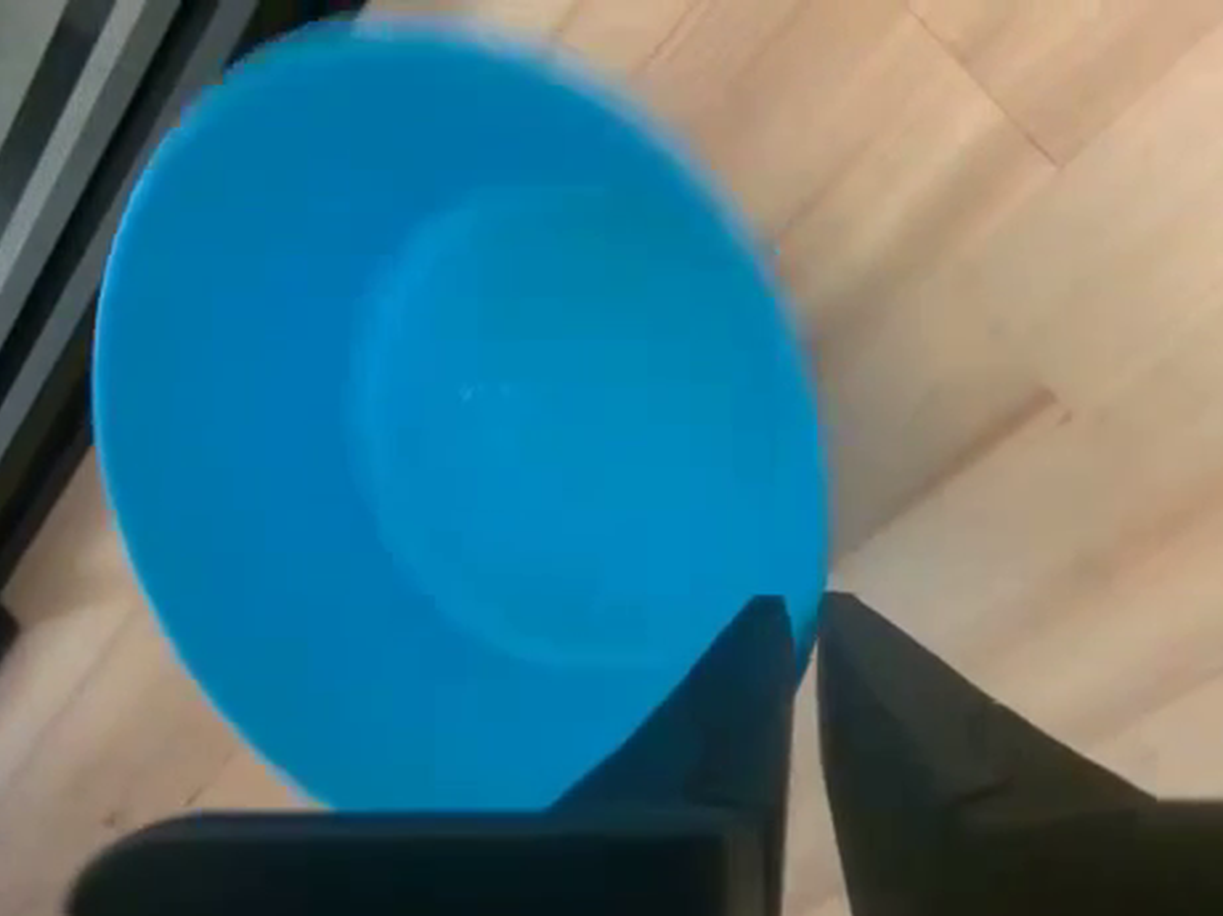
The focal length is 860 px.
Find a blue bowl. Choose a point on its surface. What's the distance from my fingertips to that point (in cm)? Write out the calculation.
Where the fingertips would meet: pixel (809, 631), depth ≈ 10.9 cm
Blue bowl: pixel (457, 436), depth ≈ 15.4 cm
Forward = object depth - fingertip depth = 15.4 - 10.9 = 4.5 cm
Right of the fingertips ≈ -5.9 cm
Down from the fingertips ≈ -2.7 cm
Straight-line distance = √(forward² + right² + down²) = √(4.5² + (-5.9)² + (-2.7)²) = 7.9 cm
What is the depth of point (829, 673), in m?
0.093
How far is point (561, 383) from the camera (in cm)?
14.6
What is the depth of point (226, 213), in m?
0.121
